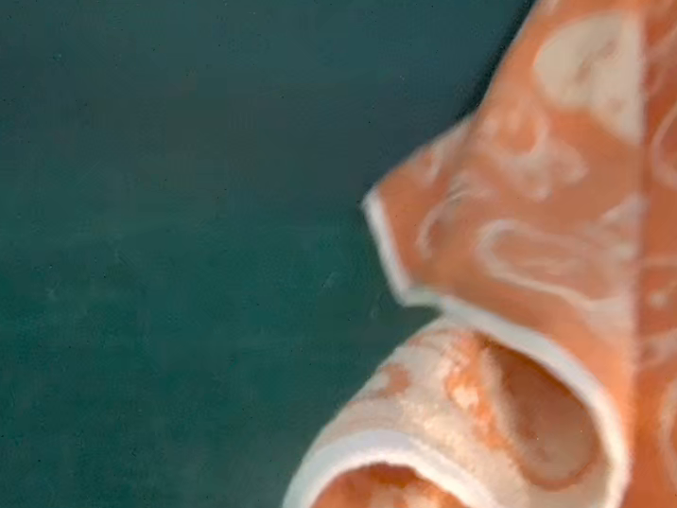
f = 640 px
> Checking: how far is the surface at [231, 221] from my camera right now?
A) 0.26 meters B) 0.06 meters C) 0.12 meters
A
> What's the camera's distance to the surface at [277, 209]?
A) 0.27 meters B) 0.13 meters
A
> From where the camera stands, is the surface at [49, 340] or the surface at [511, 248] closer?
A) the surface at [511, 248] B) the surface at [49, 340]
A
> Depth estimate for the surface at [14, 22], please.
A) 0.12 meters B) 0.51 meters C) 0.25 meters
C
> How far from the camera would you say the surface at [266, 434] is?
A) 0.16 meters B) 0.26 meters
B
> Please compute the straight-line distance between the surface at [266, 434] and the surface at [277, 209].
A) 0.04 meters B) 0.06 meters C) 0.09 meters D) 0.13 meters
C
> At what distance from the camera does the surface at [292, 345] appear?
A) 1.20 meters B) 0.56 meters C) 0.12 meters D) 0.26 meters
D
